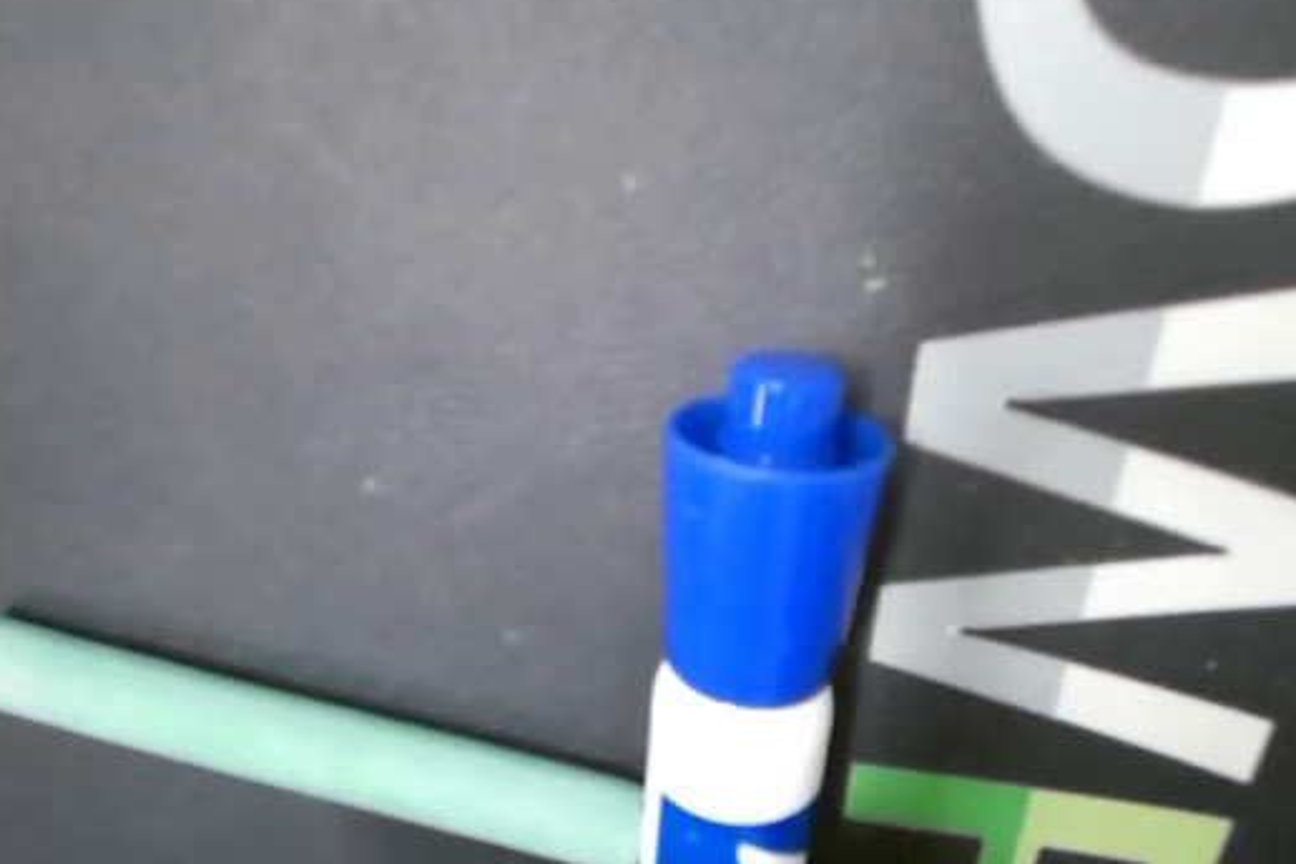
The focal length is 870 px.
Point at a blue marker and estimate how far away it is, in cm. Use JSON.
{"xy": [777, 473], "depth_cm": 6.5}
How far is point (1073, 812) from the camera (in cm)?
9.3
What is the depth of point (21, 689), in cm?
9.6
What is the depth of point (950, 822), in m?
0.096
